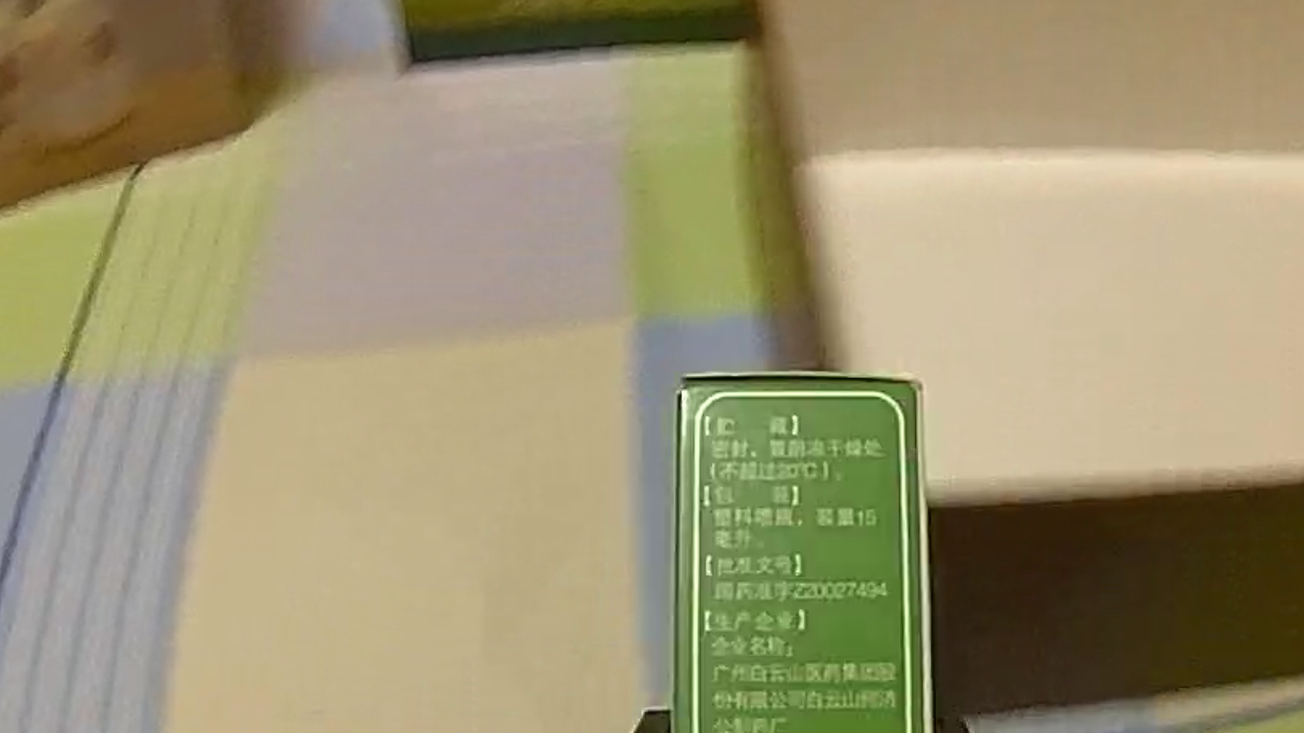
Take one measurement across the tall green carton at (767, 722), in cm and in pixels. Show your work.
Physical span ≈ 2.8 cm
Edges: (671, 724), (931, 720)
Span in pixels = √((931 − 671)² + (724 − 720)²) = 260 px
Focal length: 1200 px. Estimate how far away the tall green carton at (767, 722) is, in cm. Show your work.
Distance from the camera = focal length × physical span ÷ span in pixels = 1200 × 2.8 ÷ 260 = 12.9 cm
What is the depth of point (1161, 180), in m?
0.469
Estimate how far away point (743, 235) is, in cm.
43.3
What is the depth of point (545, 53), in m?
0.490
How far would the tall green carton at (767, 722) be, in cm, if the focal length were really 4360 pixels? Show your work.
Distance from the camera = focal length × physical span ÷ span in pixels = 4360 × 2.8 ÷ 260 = 47.0 cm
